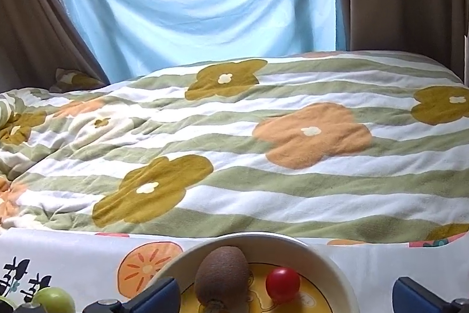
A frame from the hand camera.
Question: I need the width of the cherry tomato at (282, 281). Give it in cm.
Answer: About 3.1 cm

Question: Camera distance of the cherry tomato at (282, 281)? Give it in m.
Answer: About 0.307 m

